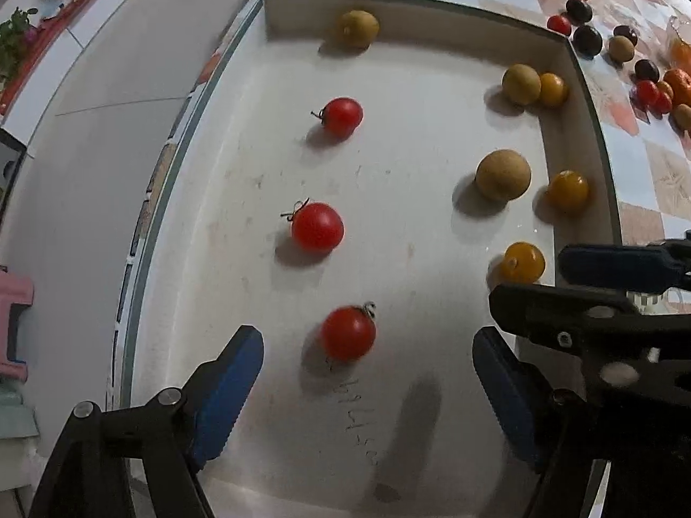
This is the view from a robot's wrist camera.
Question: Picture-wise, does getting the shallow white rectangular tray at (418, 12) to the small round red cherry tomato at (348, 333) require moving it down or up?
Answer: Down.

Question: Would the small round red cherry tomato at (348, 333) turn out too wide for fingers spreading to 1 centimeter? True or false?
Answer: True.

